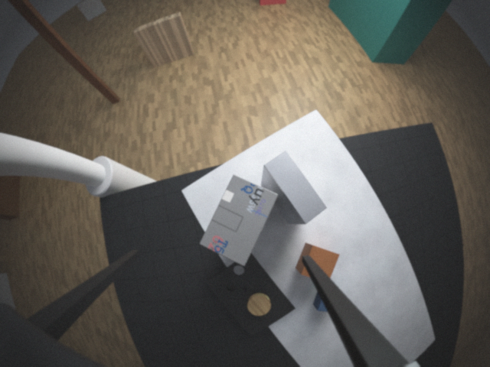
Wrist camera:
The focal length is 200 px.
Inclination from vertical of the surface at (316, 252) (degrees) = 90
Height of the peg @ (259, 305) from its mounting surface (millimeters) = 12
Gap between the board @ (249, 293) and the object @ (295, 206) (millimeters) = 81
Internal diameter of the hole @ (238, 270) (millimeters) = 19
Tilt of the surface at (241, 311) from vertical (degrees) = 90
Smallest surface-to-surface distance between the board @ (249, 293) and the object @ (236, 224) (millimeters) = 6
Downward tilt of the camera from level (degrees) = 79
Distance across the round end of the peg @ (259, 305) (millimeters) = 39
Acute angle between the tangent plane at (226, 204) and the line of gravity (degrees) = 90
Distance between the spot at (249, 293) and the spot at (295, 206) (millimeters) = 196
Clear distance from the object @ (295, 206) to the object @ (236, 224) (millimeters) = 10
